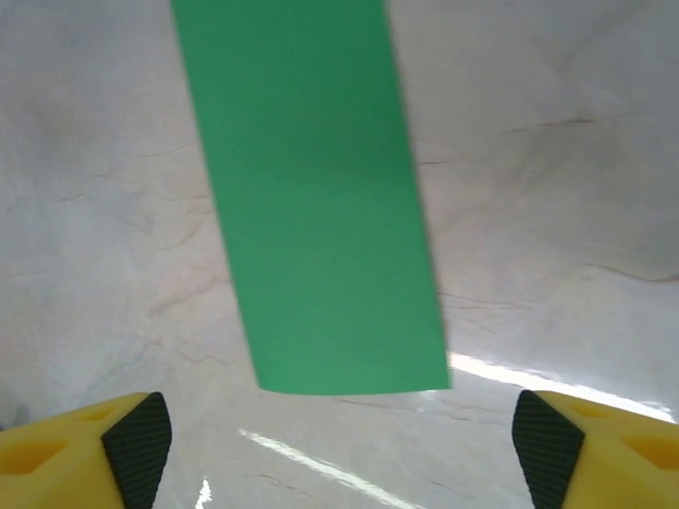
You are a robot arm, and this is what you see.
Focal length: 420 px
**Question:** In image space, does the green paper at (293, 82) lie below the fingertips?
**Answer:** No.

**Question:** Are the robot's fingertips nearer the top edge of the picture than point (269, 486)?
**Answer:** Yes.

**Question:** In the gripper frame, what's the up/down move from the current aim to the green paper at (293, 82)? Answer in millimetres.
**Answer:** 61 mm up.

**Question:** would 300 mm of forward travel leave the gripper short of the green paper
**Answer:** No.

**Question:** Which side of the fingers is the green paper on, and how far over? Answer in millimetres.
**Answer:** 19 mm to the left.

